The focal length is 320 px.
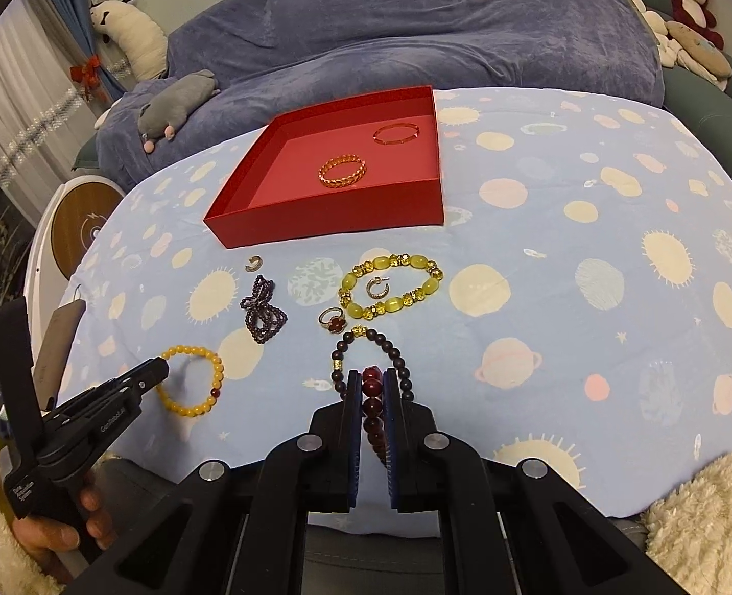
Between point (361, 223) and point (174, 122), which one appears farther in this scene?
point (174, 122)

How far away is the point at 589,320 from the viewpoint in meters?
0.185

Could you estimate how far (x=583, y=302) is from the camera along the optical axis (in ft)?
0.635

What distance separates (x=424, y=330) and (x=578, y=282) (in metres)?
0.128

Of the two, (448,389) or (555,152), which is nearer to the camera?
(448,389)

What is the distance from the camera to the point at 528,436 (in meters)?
0.159

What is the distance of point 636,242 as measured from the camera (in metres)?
0.205

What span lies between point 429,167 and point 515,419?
0.876ft

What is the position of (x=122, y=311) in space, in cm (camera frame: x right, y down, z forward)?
(-33.2, 1.7, 33.8)

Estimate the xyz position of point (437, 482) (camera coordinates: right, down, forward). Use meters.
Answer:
(0.016, 0.042, 0.062)

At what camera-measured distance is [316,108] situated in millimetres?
406

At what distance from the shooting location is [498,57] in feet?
2.211

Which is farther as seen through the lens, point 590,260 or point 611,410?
point 590,260

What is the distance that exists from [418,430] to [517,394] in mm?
129

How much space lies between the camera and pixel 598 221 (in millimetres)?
227

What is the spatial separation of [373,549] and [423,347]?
0.451 feet

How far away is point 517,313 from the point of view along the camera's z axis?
20.6 centimetres

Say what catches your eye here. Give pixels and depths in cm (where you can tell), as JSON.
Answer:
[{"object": "yellow-green bracelet", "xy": [392, 286]}, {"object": "purple bead string", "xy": [264, 311]}, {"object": "red box", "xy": [331, 217], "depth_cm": 27.8}, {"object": "dark red bead bracelet", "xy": [371, 394]}, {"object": "ring", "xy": [331, 319]}]
